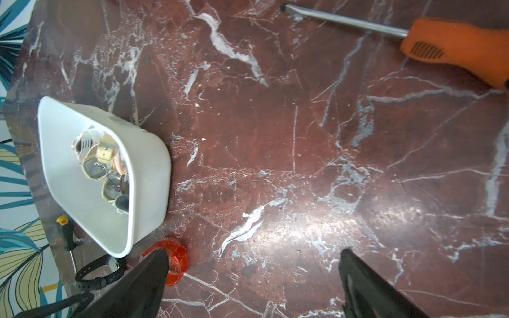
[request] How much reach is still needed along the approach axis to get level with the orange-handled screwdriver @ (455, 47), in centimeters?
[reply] Counting only the direction the gripper points, the orange-handled screwdriver @ (455, 47) is ahead of the jaw tips by 5.8 cm.
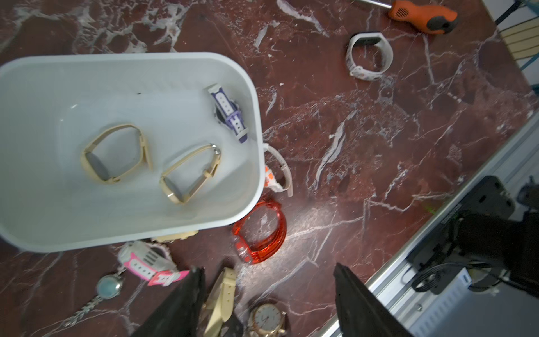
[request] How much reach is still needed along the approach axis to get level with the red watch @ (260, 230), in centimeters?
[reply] Counting only the direction the gripper points, the red watch @ (260, 230) is ahead of the jaw tips by 13.4 cm.
